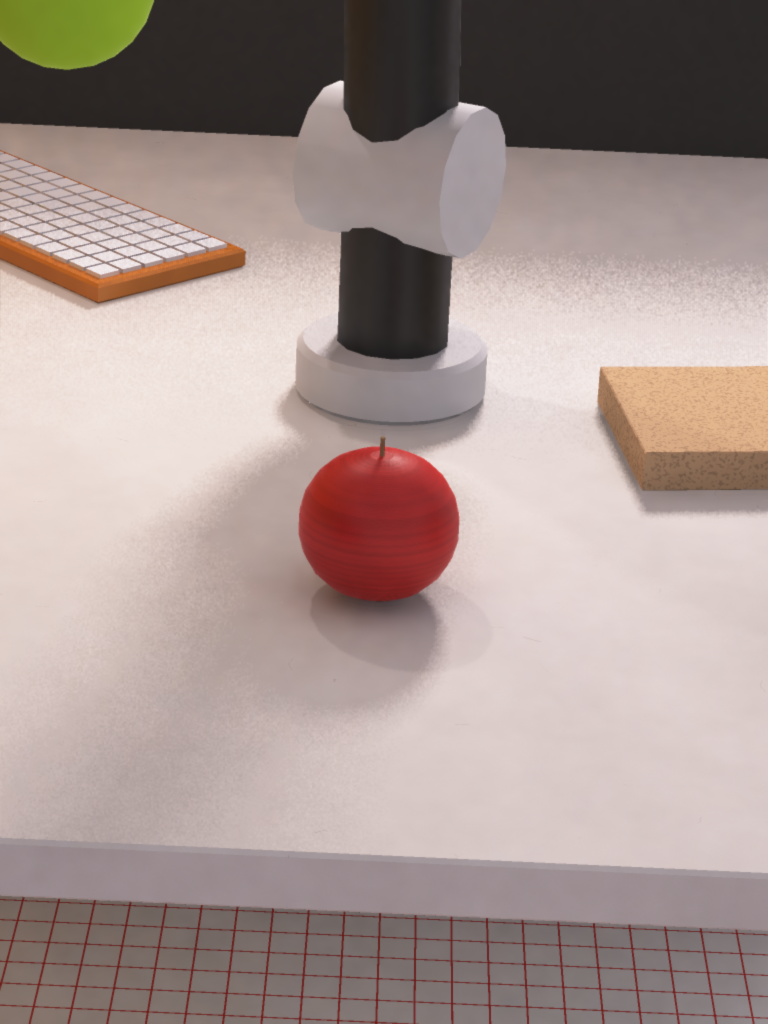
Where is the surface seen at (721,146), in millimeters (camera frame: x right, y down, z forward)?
(276, -298, 2149)

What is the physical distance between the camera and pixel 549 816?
1.190 meters

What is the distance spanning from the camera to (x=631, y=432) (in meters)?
1.553

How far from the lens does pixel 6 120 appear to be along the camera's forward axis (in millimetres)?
2151

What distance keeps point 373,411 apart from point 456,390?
0.174 feet

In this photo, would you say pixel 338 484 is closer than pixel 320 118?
Yes

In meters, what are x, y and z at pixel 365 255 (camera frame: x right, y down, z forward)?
(-0.011, -0.154, 1.585)

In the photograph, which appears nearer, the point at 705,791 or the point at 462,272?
the point at 705,791

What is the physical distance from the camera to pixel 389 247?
1.577m

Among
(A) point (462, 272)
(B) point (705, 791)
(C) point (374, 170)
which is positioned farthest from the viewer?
(A) point (462, 272)

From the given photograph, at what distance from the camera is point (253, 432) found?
158.2 cm

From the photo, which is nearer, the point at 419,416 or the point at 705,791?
the point at 705,791

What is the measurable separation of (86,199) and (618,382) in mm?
498

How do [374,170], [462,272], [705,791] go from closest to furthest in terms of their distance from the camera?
[705,791]
[374,170]
[462,272]

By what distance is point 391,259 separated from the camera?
5.184 ft

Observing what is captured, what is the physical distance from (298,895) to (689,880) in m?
0.172

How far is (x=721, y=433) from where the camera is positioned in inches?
60.96

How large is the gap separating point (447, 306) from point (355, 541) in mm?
317

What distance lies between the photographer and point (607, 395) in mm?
1619

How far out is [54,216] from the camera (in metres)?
1.886

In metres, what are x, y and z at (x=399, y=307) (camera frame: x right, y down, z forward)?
(0.009, -0.124, 1.593)

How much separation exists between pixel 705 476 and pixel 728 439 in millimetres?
29

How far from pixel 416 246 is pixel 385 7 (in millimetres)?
147
